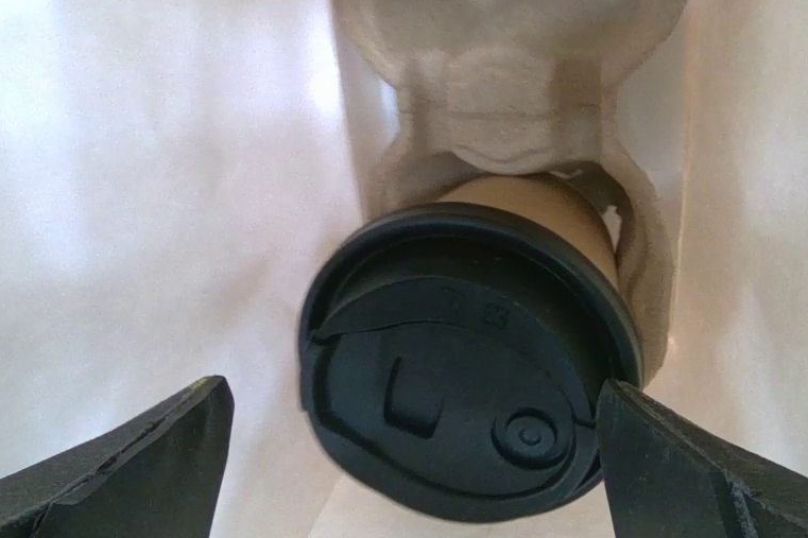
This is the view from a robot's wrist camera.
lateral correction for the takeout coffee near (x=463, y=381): right
